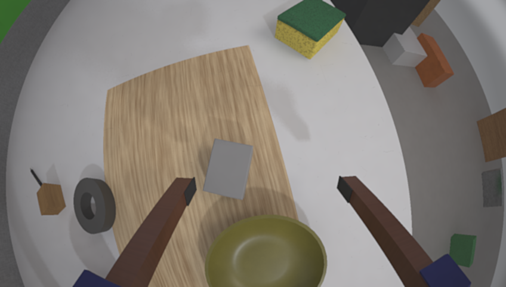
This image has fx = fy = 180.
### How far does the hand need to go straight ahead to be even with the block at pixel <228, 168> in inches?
about 0.8 inches

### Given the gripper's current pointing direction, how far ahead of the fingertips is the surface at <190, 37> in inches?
about 5.5 inches

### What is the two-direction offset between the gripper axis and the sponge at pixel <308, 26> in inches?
right 2.0 inches; up 5.4 inches

